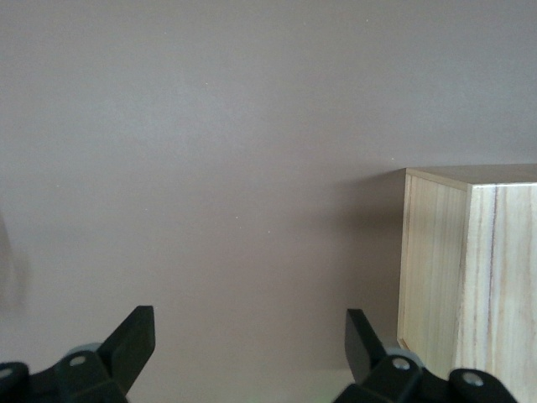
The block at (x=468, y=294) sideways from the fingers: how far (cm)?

25.7 centimetres right

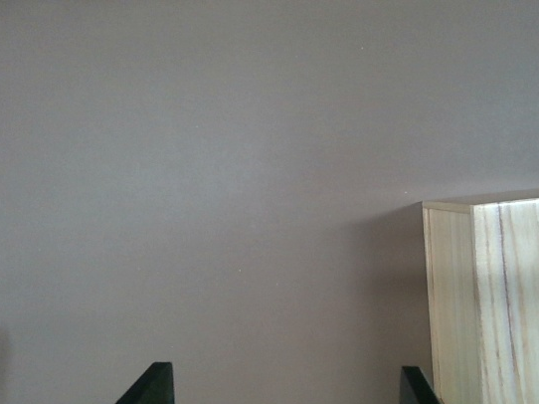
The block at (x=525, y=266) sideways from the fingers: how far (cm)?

24.7 centimetres right

